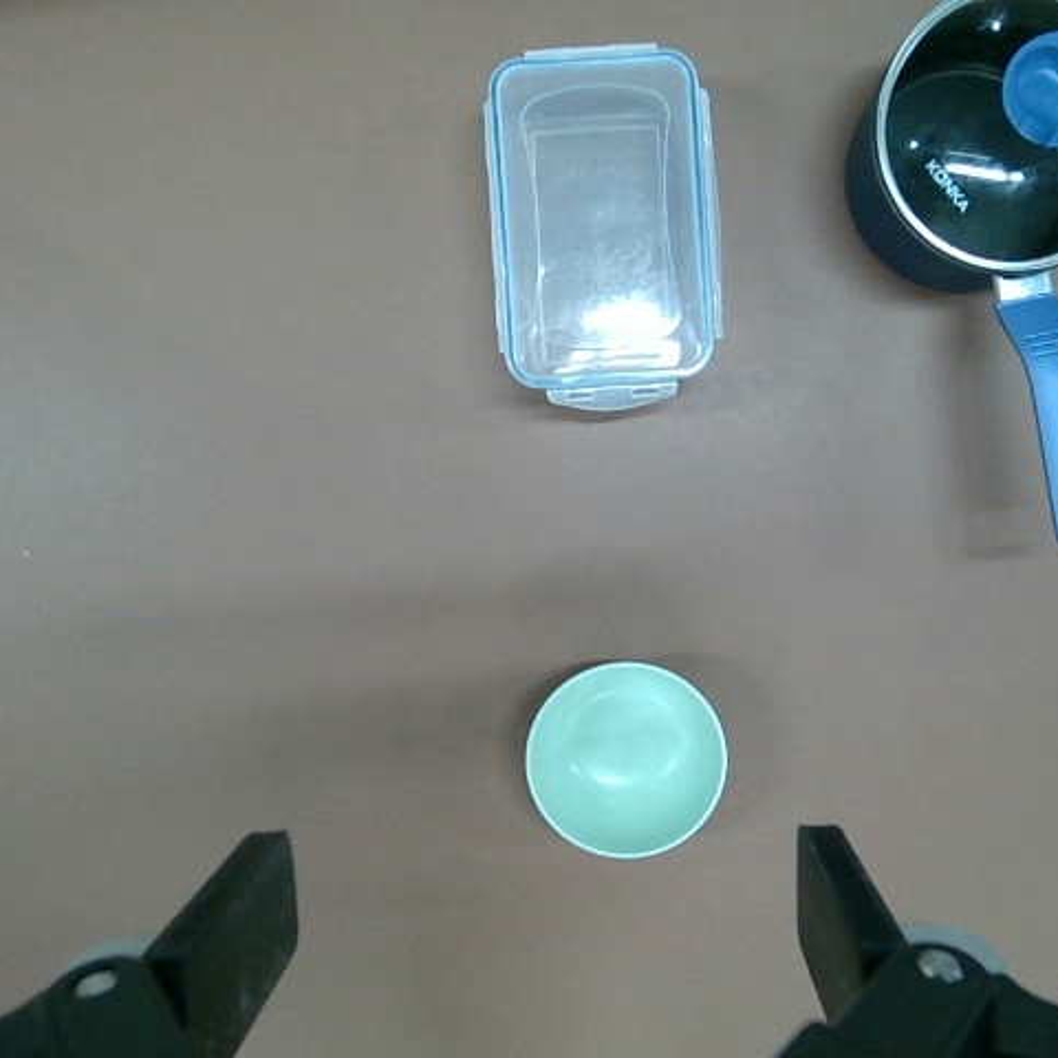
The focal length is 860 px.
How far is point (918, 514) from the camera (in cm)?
60.1
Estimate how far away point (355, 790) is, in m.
0.625
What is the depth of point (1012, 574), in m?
0.603
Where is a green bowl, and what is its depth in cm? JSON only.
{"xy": [624, 761], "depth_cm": 61.4}
